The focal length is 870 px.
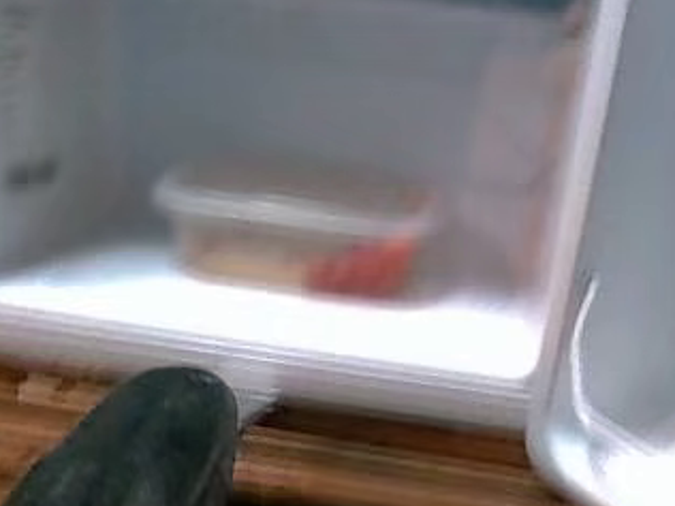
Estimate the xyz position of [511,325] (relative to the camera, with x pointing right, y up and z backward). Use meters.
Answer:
(0.116, -0.049, -0.568)

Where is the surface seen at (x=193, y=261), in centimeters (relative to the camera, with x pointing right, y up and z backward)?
(-9.9, -0.7, -61.2)

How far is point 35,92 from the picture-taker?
541mm

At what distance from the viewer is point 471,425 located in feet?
1.678

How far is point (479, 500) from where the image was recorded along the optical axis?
1.535 feet

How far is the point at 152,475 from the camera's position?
0.075m

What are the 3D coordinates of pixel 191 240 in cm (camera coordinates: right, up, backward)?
(-9.9, 0.7, -60.8)

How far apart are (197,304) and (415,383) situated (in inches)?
5.95

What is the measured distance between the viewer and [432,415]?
513 millimetres

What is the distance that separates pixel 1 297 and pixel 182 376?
0.481 m

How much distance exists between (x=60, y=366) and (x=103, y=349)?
28 millimetres

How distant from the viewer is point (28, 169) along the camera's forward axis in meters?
0.546

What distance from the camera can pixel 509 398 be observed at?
19.88 inches

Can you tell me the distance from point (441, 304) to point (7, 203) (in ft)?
0.909

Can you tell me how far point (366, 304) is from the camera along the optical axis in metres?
0.586

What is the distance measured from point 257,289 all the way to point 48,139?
156 mm

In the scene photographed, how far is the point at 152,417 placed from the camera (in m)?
0.084
